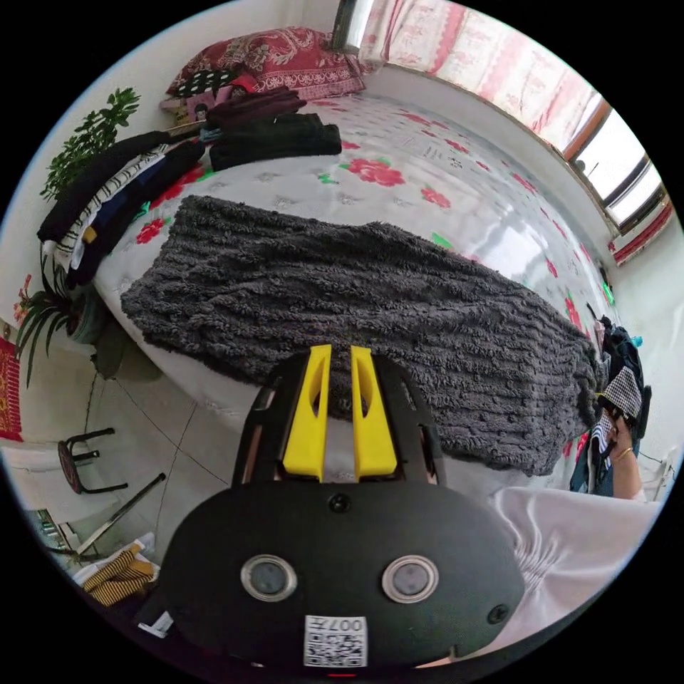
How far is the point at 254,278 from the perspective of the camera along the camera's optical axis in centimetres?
22.7

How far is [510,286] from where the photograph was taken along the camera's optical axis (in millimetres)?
287

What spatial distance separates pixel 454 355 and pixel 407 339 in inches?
2.87

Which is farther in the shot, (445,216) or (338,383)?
(445,216)

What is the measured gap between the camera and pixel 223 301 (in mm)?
213

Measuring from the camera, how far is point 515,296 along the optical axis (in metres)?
0.286

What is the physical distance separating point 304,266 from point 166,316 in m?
0.204

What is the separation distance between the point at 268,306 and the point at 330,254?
0.340ft

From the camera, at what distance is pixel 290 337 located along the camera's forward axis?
0.710ft

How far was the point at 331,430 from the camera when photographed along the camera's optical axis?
0.742 ft

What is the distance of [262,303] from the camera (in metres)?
0.221

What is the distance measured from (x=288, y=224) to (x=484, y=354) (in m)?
0.337

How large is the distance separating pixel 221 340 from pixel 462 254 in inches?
17.44

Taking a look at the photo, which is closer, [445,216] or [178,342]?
[178,342]

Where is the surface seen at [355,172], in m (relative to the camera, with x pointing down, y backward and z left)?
(-0.429, -0.380, -0.026)

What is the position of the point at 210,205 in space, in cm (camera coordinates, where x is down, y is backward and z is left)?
(-21.8, -22.1, 20.6)

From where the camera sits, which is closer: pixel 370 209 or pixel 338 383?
pixel 338 383

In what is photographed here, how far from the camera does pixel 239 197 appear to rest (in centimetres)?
31.6

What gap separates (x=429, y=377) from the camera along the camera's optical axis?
8.95 inches

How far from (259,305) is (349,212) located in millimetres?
258

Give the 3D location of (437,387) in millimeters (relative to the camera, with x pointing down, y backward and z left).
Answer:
(48, -224, -111)
